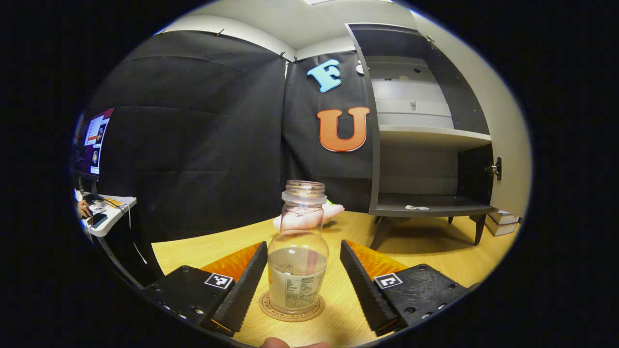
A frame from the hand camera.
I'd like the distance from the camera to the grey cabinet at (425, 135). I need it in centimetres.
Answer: 27.3 centimetres
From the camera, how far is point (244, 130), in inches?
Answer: 31.7 inches
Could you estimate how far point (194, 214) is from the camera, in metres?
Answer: 0.611 metres
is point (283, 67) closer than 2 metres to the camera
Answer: yep
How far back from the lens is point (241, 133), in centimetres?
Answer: 79.0 centimetres
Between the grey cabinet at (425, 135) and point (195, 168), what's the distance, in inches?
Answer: 35.6 inches
